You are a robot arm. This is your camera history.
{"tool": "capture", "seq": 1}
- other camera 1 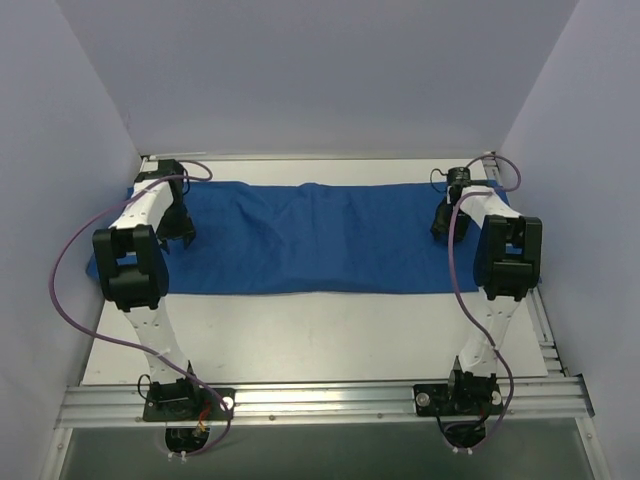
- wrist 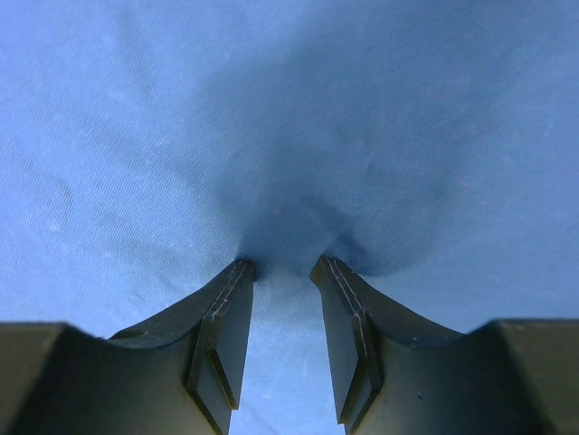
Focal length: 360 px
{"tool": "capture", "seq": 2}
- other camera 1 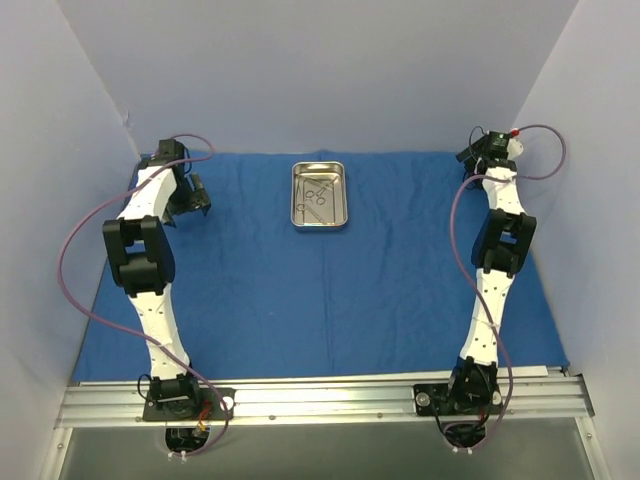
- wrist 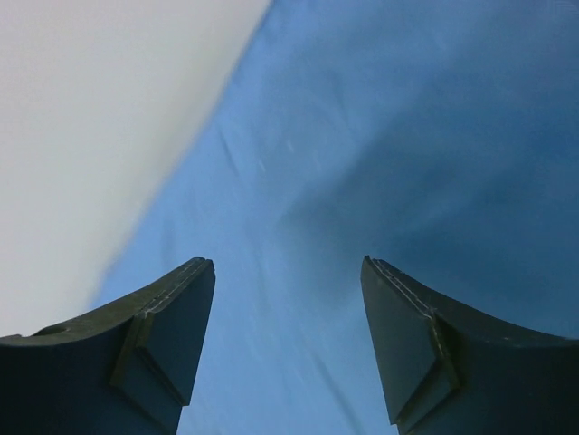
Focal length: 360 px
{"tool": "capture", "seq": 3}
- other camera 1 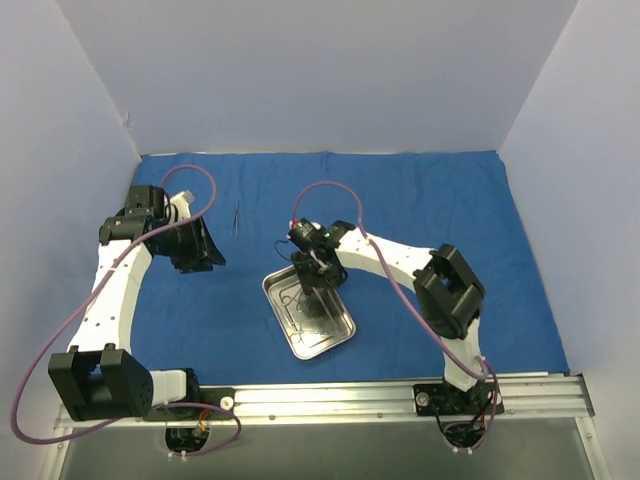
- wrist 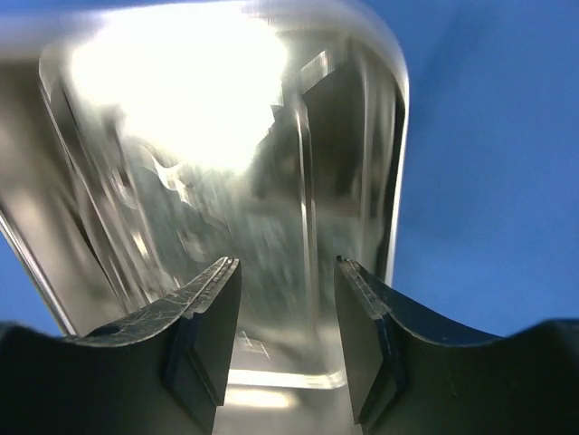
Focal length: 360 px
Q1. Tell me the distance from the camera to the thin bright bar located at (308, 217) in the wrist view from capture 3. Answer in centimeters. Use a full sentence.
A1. The thin bright bar located at (308, 217) in the wrist view from capture 3 sits about 17.4 cm away.

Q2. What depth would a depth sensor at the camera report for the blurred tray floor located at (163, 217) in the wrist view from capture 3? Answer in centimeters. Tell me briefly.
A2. Roughly 18.4 cm.

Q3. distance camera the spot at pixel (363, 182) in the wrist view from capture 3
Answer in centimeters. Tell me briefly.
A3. It's 15.9 cm away.

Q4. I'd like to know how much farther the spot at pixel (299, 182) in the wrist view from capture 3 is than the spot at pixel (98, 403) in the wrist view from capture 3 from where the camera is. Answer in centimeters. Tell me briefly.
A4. Close to 11.5 cm.

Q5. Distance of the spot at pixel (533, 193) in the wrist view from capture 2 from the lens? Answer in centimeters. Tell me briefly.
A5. Looks like 12.9 cm.

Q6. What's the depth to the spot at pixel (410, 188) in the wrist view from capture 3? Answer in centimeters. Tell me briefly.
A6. Depth: 16.0 cm.

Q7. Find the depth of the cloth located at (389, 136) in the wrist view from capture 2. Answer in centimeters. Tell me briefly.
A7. 15.0 cm or so.

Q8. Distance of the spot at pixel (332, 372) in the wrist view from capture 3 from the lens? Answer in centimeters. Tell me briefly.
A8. Looks like 23.6 cm.

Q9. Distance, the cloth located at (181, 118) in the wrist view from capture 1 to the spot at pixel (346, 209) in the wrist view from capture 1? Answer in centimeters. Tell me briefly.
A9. Roughly 6.5 cm in a straight line.

